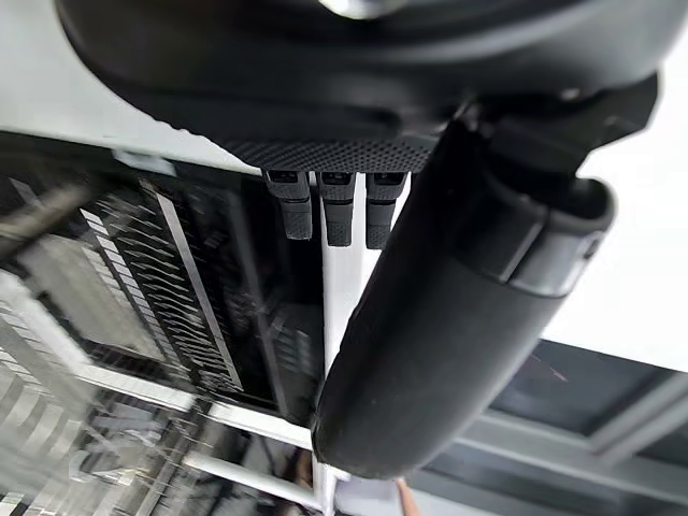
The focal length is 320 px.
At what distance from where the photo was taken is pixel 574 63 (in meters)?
0.037

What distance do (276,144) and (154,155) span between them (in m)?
0.318

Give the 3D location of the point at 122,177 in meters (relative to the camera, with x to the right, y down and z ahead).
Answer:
(-0.265, -0.107, 0.355)

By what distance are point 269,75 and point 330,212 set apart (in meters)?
0.122

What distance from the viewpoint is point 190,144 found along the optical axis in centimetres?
30.3

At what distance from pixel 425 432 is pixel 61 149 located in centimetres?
47.8

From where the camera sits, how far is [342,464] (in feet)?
0.236

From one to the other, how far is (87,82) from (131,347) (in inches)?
20.56

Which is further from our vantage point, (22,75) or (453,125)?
(22,75)

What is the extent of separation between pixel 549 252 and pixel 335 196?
118 mm

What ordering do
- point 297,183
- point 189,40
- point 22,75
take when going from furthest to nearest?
point 22,75
point 297,183
point 189,40

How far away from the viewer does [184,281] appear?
1.491ft

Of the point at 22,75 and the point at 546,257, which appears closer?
the point at 546,257

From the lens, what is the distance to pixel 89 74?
28.0cm

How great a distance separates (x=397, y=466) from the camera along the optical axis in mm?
67

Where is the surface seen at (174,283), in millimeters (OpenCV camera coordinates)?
(-268, 13, 461)

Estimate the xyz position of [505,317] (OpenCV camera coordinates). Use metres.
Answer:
(0.021, 0.006, 0.047)

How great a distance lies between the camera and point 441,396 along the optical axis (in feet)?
0.180

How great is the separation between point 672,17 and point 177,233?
0.444 meters

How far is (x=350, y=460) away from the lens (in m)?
0.069

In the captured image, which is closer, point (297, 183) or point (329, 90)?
point (329, 90)

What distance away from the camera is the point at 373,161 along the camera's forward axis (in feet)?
0.281

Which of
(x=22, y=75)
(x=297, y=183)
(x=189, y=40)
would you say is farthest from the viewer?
(x=22, y=75)
